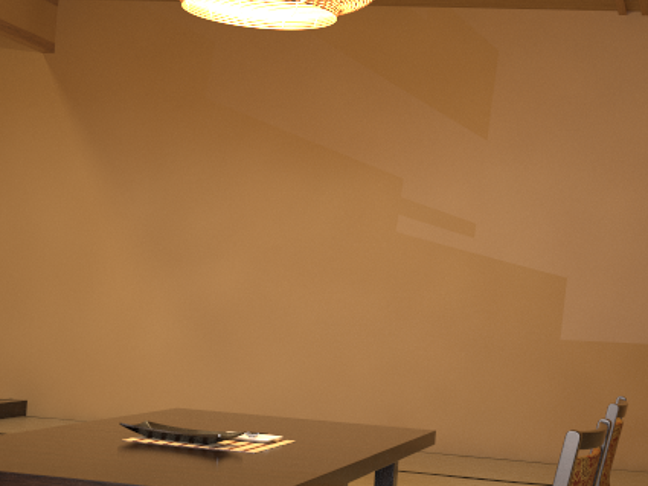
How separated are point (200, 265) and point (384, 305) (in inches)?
44.2

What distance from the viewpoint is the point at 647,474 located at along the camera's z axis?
7036 millimetres

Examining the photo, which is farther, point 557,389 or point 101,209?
point 101,209

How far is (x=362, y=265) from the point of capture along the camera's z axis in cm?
765

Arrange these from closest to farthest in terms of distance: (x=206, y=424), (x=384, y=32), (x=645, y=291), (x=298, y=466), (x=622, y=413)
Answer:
(x=298, y=466)
(x=622, y=413)
(x=206, y=424)
(x=645, y=291)
(x=384, y=32)

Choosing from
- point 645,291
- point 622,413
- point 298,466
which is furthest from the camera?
point 645,291

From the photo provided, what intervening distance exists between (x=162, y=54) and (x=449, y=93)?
1.74 m

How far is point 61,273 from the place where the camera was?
8141mm

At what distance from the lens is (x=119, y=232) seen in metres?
8.06

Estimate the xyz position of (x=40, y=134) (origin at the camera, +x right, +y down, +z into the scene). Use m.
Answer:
(-1.69, -0.65, 8.23)

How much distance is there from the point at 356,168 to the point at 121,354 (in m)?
1.77

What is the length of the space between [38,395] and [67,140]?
152cm

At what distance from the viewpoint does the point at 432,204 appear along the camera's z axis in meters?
7.56

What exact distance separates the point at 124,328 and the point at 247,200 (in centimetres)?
105

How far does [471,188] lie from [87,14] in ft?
8.40

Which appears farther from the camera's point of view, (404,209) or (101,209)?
(101,209)

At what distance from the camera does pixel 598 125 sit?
24.1 ft

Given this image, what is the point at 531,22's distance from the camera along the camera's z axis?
7.48m

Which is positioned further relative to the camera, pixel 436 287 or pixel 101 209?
pixel 101 209

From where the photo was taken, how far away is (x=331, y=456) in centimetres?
383

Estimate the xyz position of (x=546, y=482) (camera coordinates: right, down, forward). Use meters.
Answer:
(1.07, 1.15, 6.45)

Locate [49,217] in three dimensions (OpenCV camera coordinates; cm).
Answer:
(-163, -15, 818)

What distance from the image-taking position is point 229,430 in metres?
4.39
